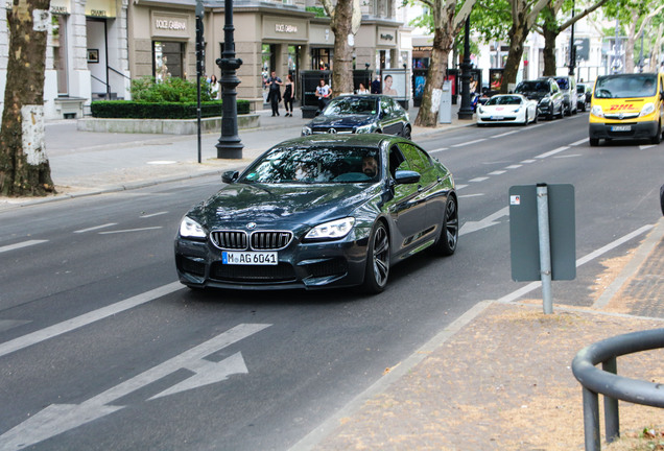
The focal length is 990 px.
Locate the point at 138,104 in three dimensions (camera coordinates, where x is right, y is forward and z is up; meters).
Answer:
(-6.17, 31.61, 3.84)

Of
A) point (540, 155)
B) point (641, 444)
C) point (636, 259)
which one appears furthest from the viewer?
point (540, 155)

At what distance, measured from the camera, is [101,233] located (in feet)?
43.3

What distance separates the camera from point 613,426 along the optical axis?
381 cm

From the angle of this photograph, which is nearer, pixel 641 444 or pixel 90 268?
pixel 641 444

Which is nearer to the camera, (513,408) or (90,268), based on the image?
(513,408)

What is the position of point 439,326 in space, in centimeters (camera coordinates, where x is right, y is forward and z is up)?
(84, 777, -79)

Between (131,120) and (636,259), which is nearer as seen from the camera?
(636,259)

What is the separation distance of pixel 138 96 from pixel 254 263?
83.3 feet

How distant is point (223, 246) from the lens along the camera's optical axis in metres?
8.52

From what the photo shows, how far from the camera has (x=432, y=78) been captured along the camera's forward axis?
39094 mm

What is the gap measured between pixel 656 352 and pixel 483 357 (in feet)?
3.64

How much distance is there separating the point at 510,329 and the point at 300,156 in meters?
3.71

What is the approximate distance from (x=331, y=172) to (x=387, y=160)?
0.60 meters

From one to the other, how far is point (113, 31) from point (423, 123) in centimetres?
1400

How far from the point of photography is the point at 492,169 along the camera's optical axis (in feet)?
70.5

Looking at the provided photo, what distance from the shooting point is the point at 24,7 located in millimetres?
16453

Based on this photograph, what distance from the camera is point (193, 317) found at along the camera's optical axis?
323 inches

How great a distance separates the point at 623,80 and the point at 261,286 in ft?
72.8

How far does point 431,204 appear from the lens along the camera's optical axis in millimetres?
10484

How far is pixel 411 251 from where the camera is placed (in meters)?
9.95

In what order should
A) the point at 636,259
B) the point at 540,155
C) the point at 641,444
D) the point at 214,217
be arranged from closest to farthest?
the point at 641,444
the point at 214,217
the point at 636,259
the point at 540,155

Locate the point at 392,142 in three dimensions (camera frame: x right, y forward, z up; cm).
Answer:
(63, 1036, 87)
